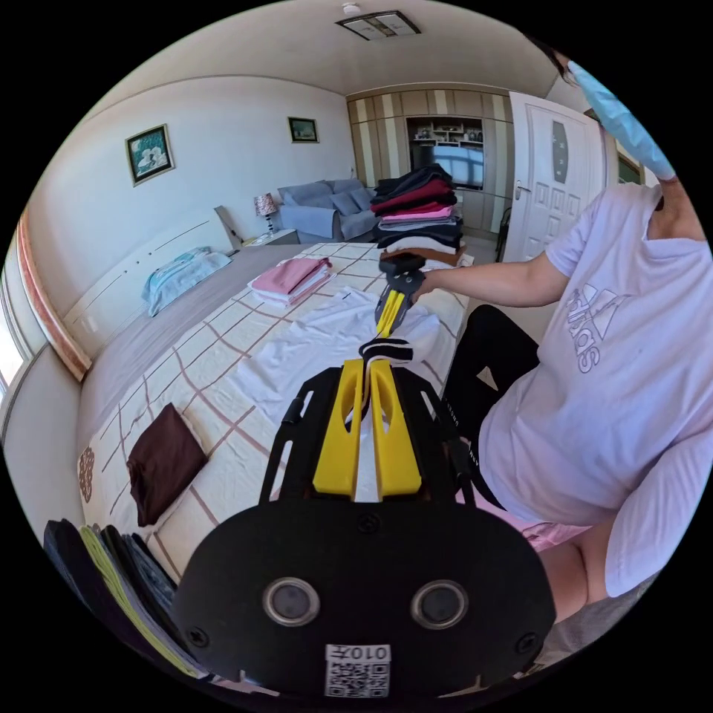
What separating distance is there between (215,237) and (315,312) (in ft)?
7.334

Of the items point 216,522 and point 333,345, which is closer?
point 216,522

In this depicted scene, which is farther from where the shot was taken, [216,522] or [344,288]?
[344,288]

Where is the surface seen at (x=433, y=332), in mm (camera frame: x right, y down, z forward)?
(242, -102, 650)

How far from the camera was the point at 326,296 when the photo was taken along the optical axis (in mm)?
868

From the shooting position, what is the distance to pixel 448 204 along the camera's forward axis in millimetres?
697

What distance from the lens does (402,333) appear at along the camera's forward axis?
63.3cm

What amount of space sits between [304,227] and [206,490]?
2.873 meters

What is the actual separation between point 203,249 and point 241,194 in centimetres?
95.2

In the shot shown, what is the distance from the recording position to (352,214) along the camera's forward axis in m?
2.942

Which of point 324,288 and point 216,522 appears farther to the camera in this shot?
point 324,288

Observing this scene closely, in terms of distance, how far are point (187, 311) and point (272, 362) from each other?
1.020 meters

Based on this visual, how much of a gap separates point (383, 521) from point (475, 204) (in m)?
4.803

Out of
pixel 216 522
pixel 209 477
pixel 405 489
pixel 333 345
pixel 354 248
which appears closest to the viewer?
pixel 405 489

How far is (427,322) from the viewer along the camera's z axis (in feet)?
2.197

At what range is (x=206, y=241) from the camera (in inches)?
68.67

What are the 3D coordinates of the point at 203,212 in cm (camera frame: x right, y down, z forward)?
(-178.8, -173.1, 159.6)

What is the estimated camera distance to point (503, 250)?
8.498 ft

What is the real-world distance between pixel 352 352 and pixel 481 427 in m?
0.412

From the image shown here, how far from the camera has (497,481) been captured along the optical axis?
353 mm

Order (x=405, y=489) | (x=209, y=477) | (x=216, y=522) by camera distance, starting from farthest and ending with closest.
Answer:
(x=209, y=477) → (x=216, y=522) → (x=405, y=489)

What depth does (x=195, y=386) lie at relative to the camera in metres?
0.594

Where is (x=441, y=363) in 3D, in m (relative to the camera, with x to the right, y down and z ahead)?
(0.256, -0.001, 0.619)
